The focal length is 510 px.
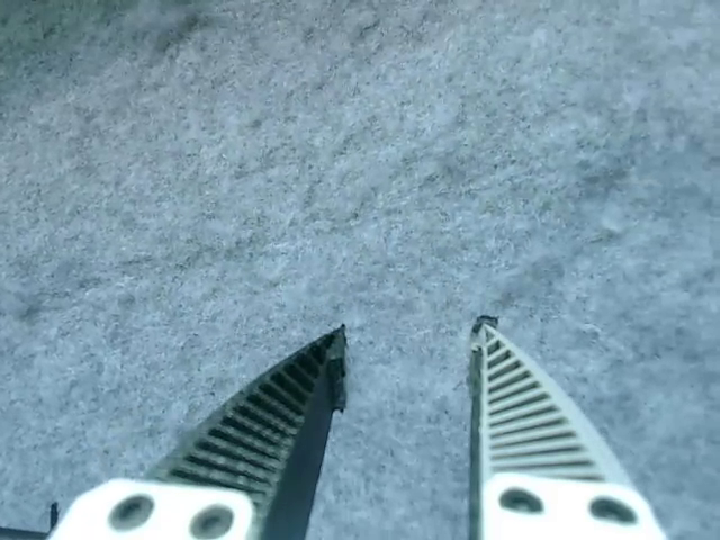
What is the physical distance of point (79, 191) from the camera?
0.721ft

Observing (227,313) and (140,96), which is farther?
(140,96)

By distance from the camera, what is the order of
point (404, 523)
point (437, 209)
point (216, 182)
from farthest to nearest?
point (216, 182), point (437, 209), point (404, 523)

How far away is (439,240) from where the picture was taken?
0.18 metres

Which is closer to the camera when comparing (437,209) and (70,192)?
(437,209)

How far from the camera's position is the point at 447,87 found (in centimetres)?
19.5

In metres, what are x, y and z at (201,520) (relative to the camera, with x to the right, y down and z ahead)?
(-0.023, 0.036, 0.074)

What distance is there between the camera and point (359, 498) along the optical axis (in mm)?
161

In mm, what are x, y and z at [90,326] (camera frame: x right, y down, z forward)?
(-105, 22, 199)

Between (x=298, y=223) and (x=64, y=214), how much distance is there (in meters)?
0.11

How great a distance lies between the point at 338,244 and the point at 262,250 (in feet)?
0.10

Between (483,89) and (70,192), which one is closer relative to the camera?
(483,89)

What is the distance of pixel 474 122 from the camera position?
189mm

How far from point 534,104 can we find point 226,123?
123 mm

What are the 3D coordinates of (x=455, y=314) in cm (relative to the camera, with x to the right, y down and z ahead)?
(3.2, 1.5, 17.0)

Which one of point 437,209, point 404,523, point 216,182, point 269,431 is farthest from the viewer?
point 216,182

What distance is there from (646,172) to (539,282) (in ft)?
0.17

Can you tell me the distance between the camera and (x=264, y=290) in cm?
18.7

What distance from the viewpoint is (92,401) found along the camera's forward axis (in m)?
0.19

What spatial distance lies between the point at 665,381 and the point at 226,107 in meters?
0.19

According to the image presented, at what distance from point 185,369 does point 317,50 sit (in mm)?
139

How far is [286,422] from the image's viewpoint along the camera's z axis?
99 millimetres

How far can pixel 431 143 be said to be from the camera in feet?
0.62
